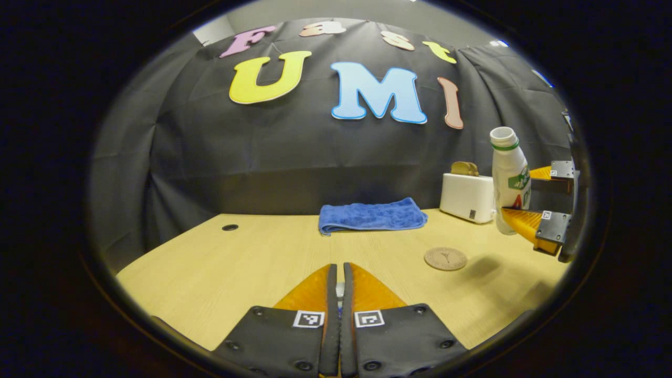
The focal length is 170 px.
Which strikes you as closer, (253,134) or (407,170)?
(253,134)

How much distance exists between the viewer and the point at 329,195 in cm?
59.8

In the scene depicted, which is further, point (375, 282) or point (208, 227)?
point (208, 227)

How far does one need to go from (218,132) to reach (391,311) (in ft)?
2.395

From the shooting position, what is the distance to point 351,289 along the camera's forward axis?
9.7 centimetres

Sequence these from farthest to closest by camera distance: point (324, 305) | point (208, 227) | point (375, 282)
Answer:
1. point (208, 227)
2. point (375, 282)
3. point (324, 305)

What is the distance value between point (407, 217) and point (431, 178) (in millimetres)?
263

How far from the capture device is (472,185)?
1.315 feet

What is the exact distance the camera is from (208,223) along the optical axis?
484 millimetres

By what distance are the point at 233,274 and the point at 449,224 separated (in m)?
0.580

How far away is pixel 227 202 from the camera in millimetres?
578

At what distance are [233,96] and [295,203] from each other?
0.566 metres

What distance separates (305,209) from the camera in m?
0.609

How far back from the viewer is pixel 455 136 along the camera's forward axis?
575 mm

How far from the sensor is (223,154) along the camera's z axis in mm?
515

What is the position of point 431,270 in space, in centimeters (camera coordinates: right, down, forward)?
(16.7, 15.8, 22.7)

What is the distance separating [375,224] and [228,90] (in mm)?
817

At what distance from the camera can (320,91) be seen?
0.516 metres

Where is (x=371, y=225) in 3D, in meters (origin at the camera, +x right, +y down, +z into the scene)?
(0.101, 0.110, 0.458)

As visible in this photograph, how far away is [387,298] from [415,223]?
0.423m

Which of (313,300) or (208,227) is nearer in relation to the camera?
(313,300)

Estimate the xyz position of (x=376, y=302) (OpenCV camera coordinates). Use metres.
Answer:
(0.024, 0.077, 0.078)

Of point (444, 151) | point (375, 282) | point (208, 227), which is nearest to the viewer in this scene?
point (375, 282)
